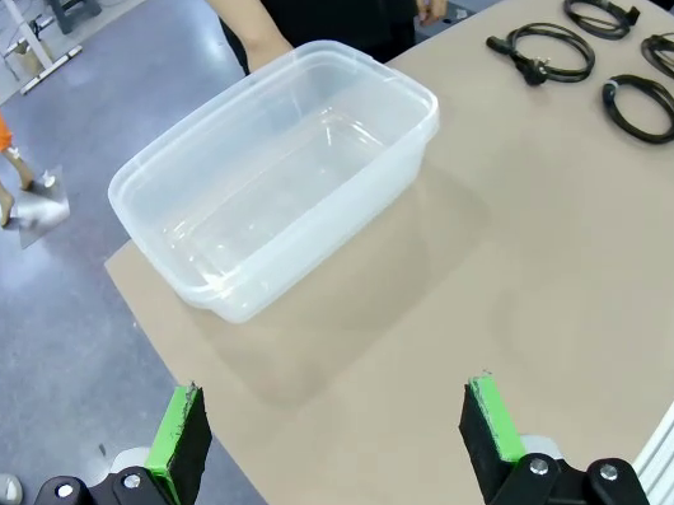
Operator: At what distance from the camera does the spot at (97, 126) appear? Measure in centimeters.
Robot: about 207.4cm
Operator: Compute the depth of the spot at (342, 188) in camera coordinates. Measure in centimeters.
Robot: about 41.7cm
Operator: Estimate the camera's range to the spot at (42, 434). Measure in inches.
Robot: about 51.6in
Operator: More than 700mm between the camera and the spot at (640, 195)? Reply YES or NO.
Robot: NO
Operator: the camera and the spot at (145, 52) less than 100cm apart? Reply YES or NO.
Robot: NO
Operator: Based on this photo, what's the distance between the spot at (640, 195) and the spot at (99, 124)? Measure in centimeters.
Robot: about 231.2cm
